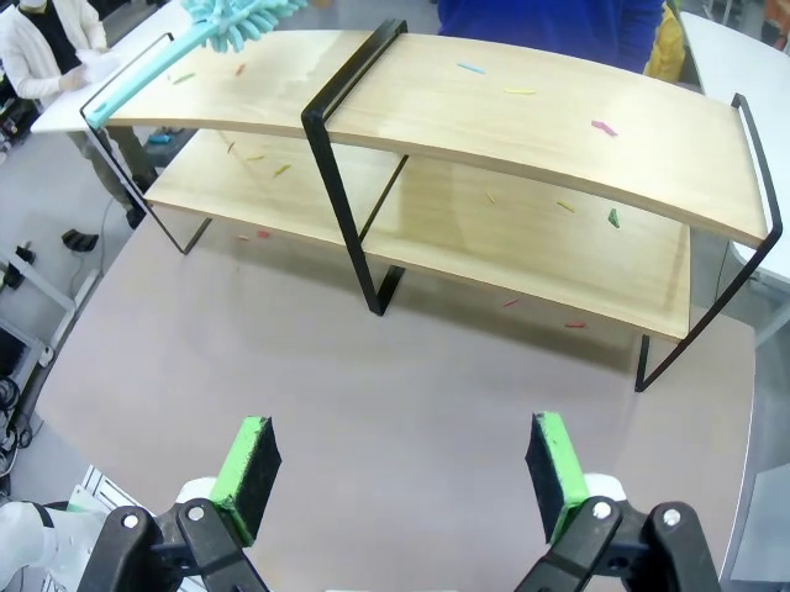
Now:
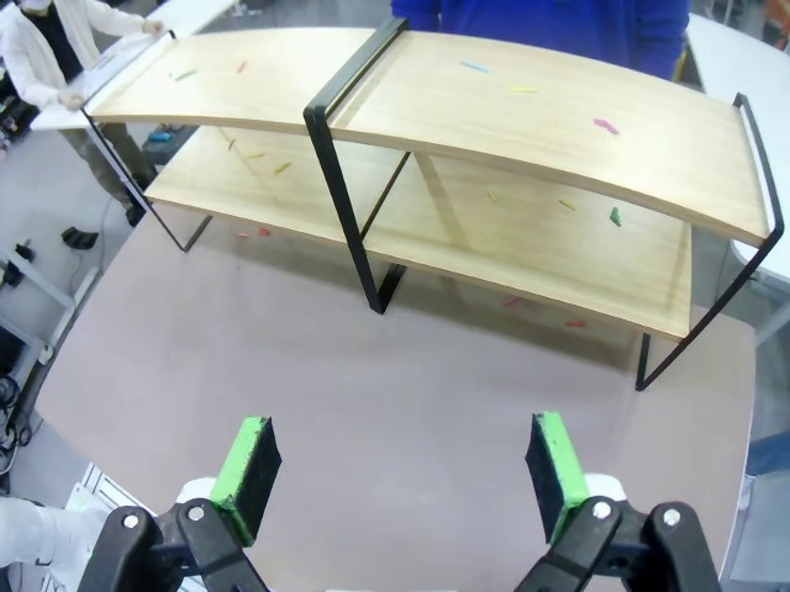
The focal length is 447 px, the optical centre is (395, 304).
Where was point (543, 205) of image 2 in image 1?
[542, 206]
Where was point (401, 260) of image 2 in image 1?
[400, 262]
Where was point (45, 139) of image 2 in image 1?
[45, 142]
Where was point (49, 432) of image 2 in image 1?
[50, 434]
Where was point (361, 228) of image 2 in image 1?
[359, 231]
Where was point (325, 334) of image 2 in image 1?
[324, 336]
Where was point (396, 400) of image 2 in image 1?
[395, 402]
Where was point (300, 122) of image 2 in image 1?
[298, 125]
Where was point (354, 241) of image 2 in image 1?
[353, 243]
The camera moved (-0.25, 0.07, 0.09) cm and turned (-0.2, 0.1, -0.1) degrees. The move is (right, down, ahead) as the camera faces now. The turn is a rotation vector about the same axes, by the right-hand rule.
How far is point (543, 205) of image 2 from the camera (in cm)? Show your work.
Same point in image 1: (542, 206)
Lens distortion: too large to triangulate
Estimated depth: about 52.3 cm
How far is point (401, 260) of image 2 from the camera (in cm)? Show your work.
Same point in image 1: (400, 262)
Lens distortion: small
Corrected for the turn = (400, 262) rotated by (0.2, -0.1, 0.1) degrees = (399, 260)
Shift in x = 399 - 401 = -2 px, too small to triangulate
Estimated depth: about 51.4 cm
